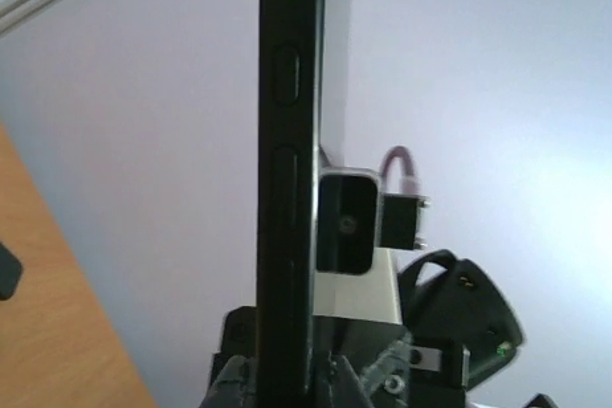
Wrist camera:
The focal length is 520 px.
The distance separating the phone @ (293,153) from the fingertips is 4.7 cm.
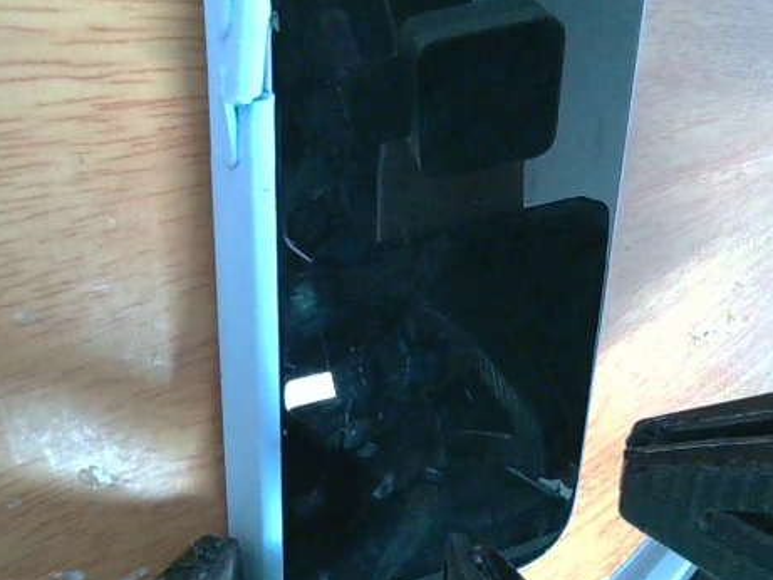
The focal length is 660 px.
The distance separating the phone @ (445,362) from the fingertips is 3.6 cm.
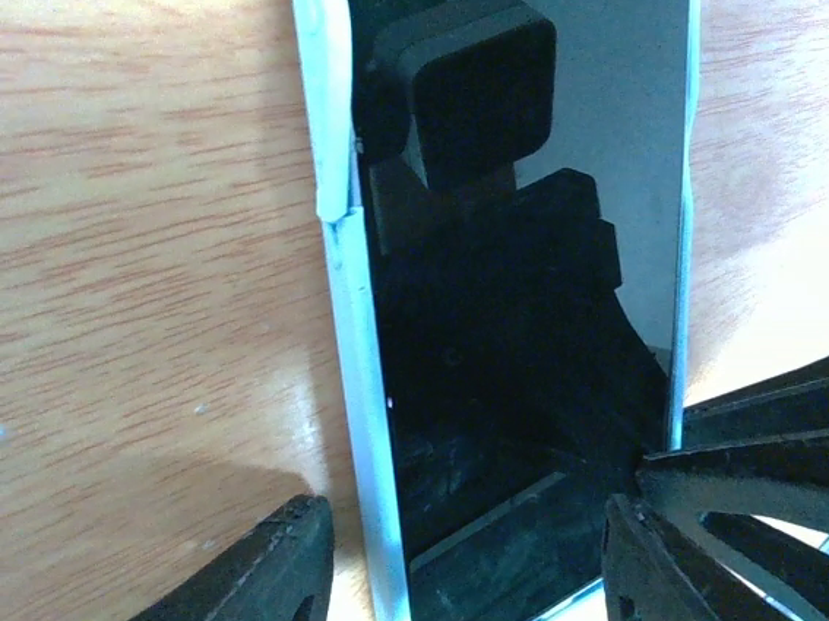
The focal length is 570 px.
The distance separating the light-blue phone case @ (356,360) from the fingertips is 3.5 cm.
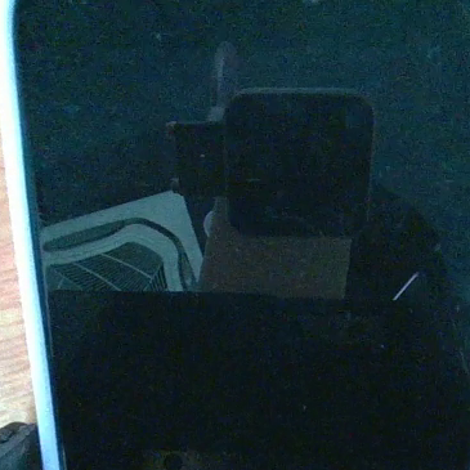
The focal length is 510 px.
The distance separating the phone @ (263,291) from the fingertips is 3.5 cm.
